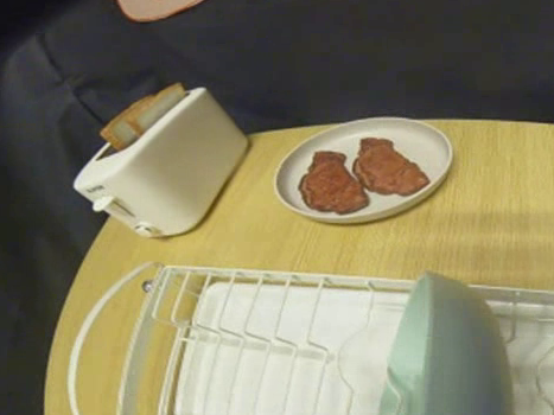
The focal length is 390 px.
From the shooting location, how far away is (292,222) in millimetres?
411

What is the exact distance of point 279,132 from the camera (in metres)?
0.534

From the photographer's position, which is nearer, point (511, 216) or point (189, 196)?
point (511, 216)

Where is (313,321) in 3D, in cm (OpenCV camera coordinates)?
(2.9, 11.0, 31.6)

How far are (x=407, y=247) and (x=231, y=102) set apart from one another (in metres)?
0.417

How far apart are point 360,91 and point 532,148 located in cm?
24.5

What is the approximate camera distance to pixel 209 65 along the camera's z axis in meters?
0.567

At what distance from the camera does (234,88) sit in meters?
0.587

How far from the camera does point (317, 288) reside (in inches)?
13.23

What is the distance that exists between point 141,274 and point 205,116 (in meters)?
0.231

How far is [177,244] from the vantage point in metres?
0.483

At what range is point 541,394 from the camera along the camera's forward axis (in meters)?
0.192

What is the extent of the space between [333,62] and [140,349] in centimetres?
43.6

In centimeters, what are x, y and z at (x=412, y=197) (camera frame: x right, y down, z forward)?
(11.9, -1.2, 33.5)

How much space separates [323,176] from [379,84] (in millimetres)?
182

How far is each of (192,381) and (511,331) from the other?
29.9 centimetres

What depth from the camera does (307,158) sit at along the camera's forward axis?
44.9 cm

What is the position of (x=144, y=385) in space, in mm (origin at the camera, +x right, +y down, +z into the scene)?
(-164, 200, 373)

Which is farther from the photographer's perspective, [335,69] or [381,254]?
[335,69]

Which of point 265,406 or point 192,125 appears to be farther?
point 192,125

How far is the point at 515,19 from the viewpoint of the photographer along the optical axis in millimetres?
333
